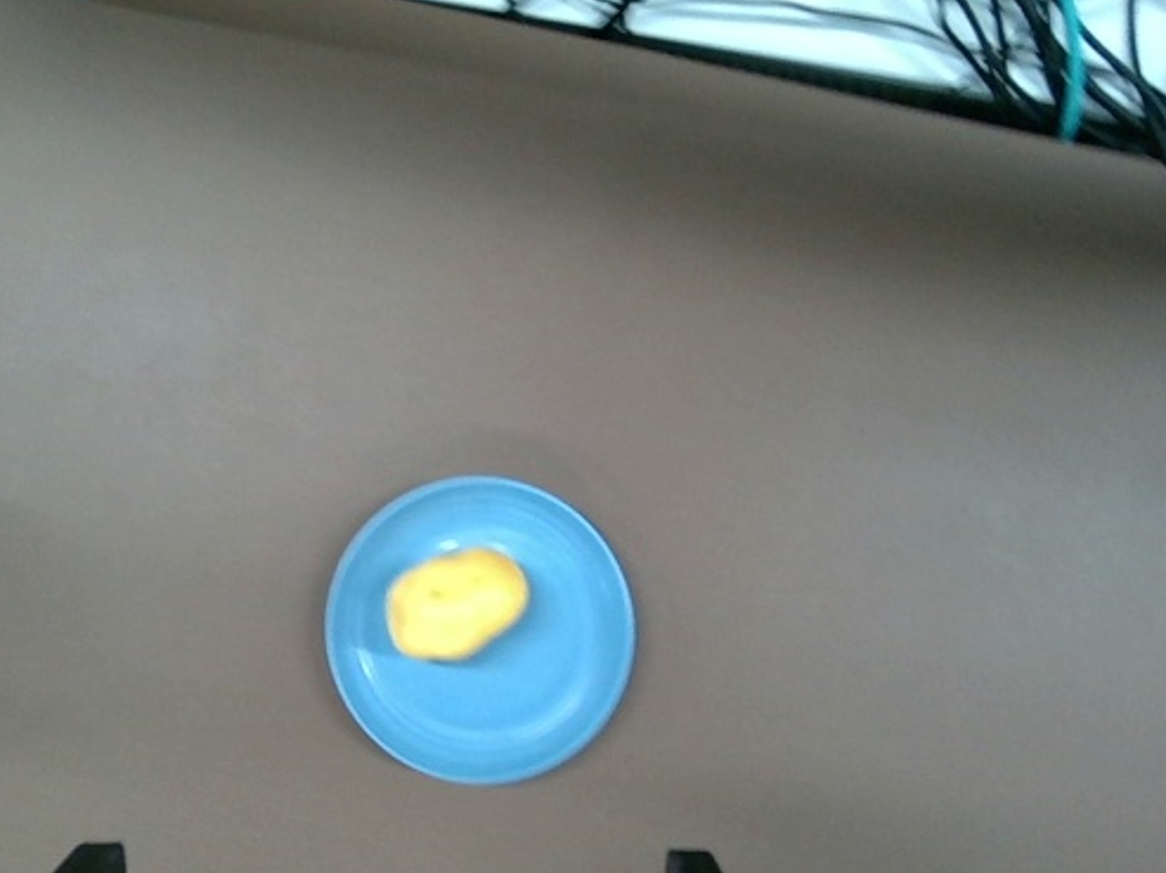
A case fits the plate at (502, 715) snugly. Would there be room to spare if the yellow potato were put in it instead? yes
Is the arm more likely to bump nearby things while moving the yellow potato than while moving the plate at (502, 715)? no
